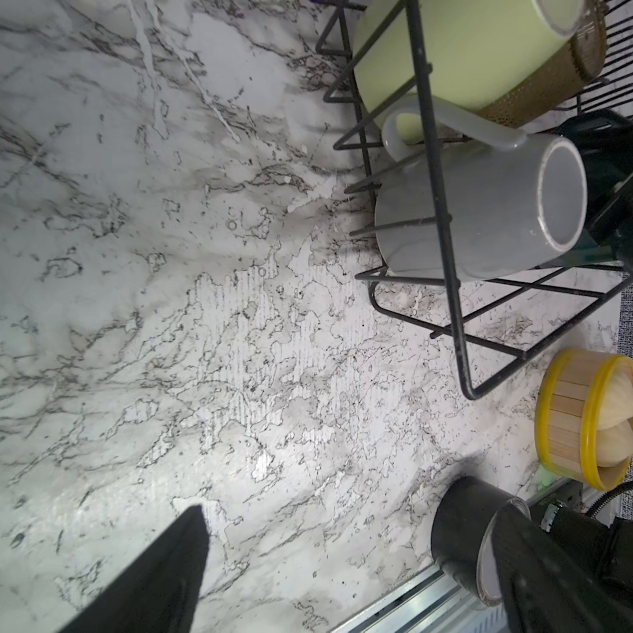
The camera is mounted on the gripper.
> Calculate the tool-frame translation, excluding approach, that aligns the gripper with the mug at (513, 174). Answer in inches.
3.3 in to the right / 2.8 in up
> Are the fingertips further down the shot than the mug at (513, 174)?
Yes
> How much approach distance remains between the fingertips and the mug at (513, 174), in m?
Approximately 0.122 m
